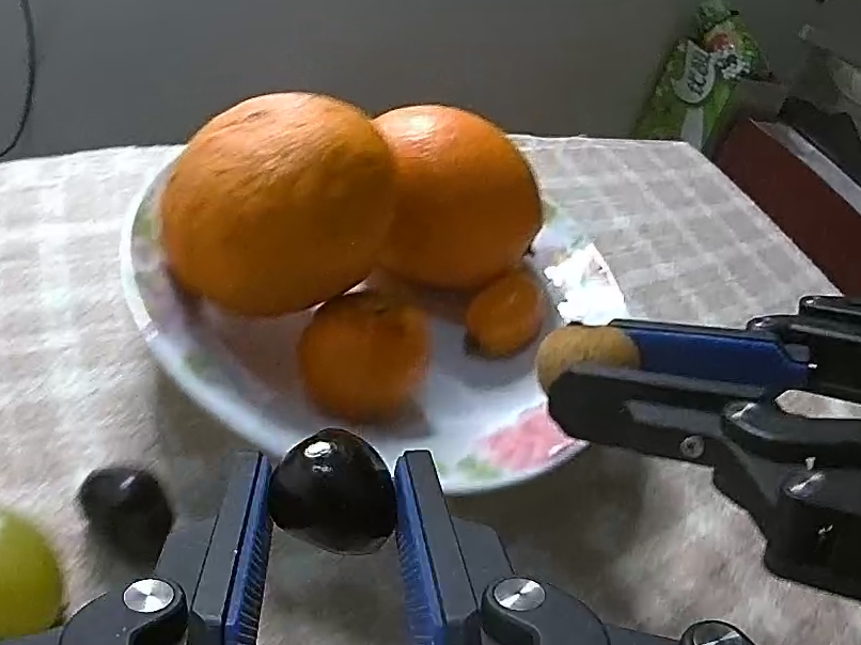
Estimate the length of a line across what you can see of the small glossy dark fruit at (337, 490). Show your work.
Physical size ≈ 2.1 cm
Endpoints: (313, 542), (361, 440)
Apparent size = √((361 − 313)² + (542 − 440)²) = 113 px
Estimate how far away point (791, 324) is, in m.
0.145
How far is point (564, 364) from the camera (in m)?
0.156
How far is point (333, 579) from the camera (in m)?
0.168
